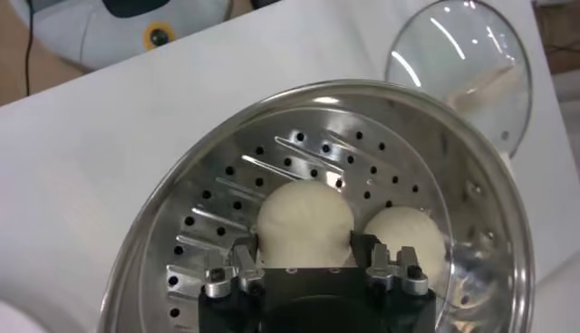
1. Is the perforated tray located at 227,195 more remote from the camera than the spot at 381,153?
no
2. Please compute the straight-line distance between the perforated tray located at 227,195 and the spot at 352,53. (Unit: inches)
11.5
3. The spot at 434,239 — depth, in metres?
0.244
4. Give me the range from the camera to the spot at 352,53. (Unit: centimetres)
41.5
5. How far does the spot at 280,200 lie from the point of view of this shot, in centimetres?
22.4
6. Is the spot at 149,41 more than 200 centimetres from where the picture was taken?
no
